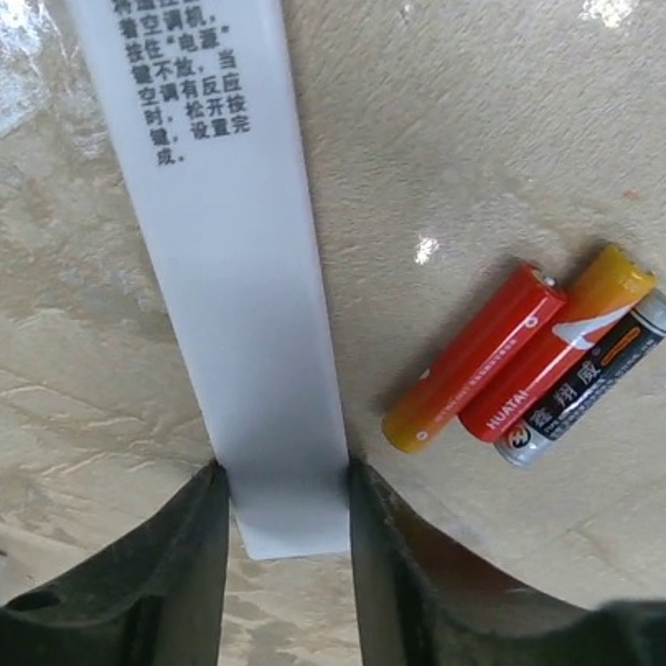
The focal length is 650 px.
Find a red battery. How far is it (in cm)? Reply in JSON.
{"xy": [525, 302], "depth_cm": 11.1}
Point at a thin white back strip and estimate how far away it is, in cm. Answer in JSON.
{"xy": [188, 68], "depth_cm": 8.8}
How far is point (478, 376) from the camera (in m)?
0.120
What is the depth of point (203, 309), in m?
0.112
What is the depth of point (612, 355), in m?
0.117
